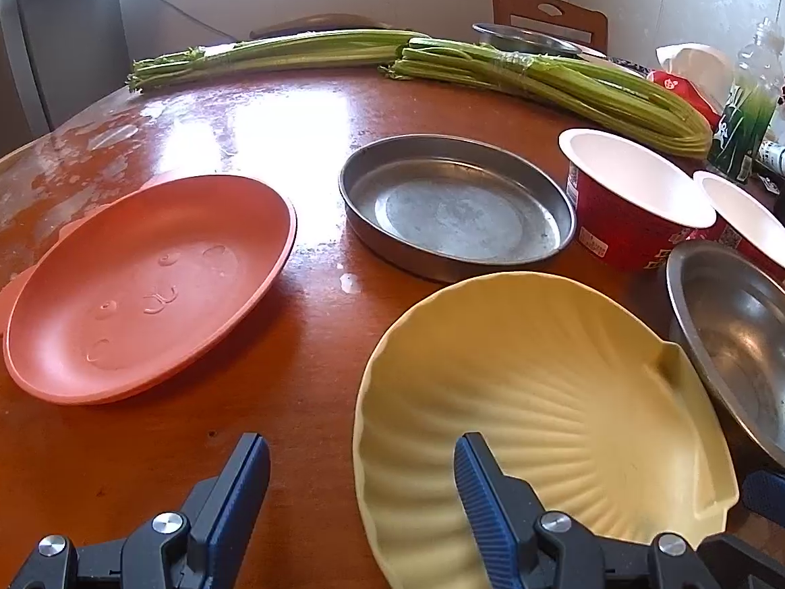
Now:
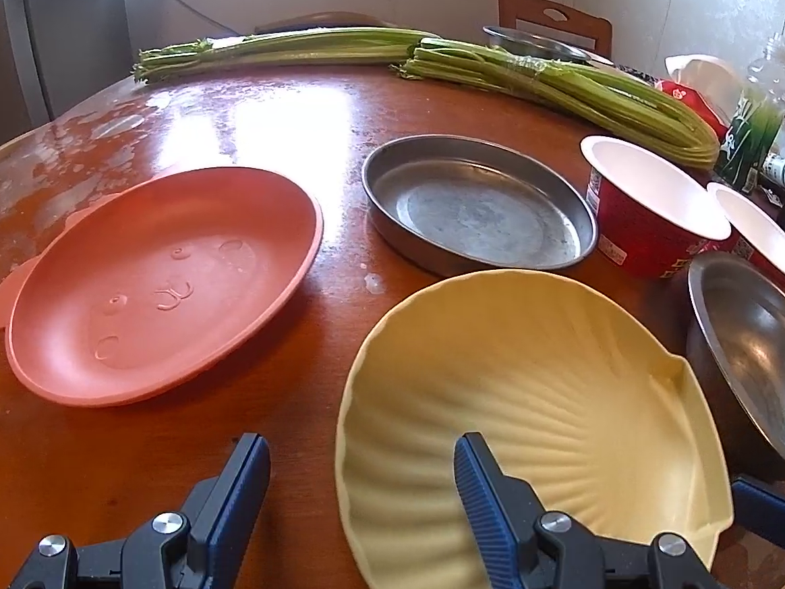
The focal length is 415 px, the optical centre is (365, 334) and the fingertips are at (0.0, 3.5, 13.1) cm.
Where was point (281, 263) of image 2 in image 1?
[258, 265]
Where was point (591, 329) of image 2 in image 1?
[584, 327]
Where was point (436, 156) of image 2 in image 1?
[417, 156]
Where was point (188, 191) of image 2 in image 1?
[174, 200]
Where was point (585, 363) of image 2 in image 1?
[580, 361]
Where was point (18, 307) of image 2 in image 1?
[15, 315]
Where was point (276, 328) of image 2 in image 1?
[251, 326]
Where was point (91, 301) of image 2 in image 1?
[84, 307]
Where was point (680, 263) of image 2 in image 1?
[664, 253]
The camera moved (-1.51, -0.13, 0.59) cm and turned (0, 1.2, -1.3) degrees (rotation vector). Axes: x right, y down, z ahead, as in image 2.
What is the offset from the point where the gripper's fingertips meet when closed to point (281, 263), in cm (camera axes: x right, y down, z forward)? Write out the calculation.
In image 1: (258, 265)
Lens distortion: small
Without the rotation = (258, 265) rotated by (0, -1.2, 1.3) degrees = (250, 262)
Parallax in x = 250 − 281 = -31 px
Pixels from centre = 250 − 365 = -115 px
Depth = (focal length × move right − pixels from centre × move ahead) / parallax = (415 × (-1.51) − (-115) × 0.59) / (-31) = (-626.65 − (-67.85)) / (-31) = -558.8 / (-31) = 18.0 cm
Right of the camera = (x − centre x) × depth / focal length = (281 − 365) × 18.0 / 415 = -3.6 cm
Down from the camera = (y − centre y) × depth / focal length = (263 − 334) × 18.0 / 415 = -3.1 cm
From the fingertips = (right, down, depth) − fingertips = (-3.6, -3.1, 18.0) − (0.0, 3.5, 13.1) = (-3.6, -6.6, 4.9) cm
Would closing now pinch that exact spot? no
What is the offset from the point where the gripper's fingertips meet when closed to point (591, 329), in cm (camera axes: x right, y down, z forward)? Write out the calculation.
In image 1: (584, 327)
Lens distortion: too large to triangulate
Depth ≈ 15.4 cm
Right of the camera ≈ 9.4 cm
Down from the camera ≈ -0.2 cm
From the fingertips = (right, down, depth) − fingertips = (9.4, -0.2, 15.4) − (0.0, 3.5, 13.1) = (9.4, -3.7, 2.3) cm
Would closing now pinch that exact spot? no
